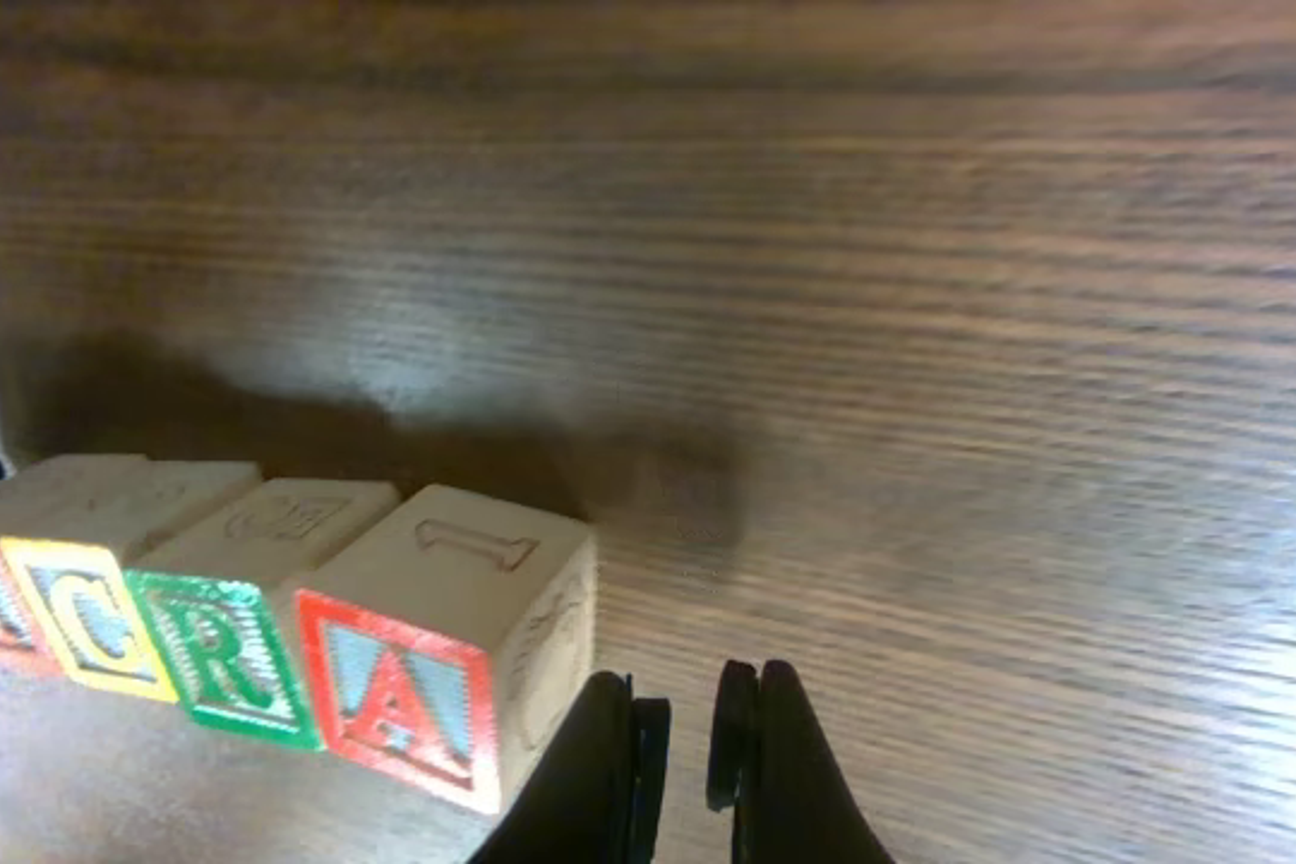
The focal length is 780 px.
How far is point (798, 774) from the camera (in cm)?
6.5
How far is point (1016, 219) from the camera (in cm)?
8.1
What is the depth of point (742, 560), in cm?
11.1
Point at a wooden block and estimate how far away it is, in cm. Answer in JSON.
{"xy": [66, 560], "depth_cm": 12.1}
